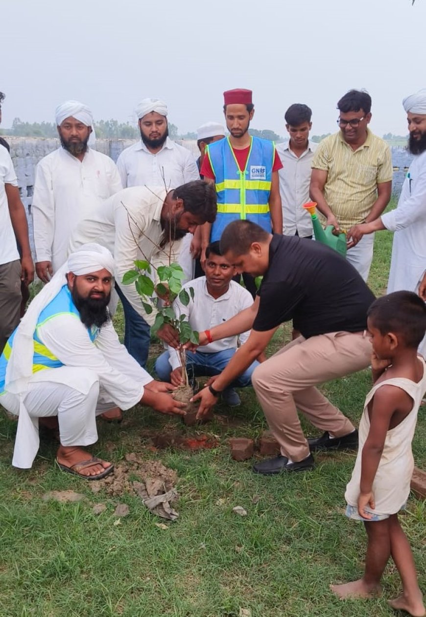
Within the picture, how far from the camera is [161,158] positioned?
205 inches

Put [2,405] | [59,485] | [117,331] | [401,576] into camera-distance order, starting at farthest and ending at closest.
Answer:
1. [117,331]
2. [2,405]
3. [59,485]
4. [401,576]

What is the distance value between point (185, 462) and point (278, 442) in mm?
606

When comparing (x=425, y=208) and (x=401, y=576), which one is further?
(x=425, y=208)

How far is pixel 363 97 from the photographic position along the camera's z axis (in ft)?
15.6

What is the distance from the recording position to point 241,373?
3.72m

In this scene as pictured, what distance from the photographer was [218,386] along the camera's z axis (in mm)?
3773

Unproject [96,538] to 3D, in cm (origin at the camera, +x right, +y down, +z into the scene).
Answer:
(-59, 117, 302)

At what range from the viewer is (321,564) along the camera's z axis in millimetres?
2908

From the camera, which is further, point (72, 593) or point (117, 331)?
point (117, 331)

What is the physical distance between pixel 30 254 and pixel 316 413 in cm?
251

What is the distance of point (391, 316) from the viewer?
245cm

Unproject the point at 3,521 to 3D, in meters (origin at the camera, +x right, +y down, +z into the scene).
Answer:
(-1.10, 1.13, 3.15)

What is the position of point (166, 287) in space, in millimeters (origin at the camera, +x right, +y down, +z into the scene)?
(-317, -144, 4082)

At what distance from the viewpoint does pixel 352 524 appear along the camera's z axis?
3.20 m

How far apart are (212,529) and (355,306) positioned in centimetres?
151

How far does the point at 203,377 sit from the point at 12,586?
8.50 ft

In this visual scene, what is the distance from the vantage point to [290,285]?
132 inches

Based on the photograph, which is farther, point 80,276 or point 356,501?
point 80,276

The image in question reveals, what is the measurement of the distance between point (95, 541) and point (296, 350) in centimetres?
153

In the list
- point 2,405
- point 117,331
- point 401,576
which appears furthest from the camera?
point 117,331

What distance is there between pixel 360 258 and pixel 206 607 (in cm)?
341

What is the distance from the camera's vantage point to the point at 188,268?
536cm
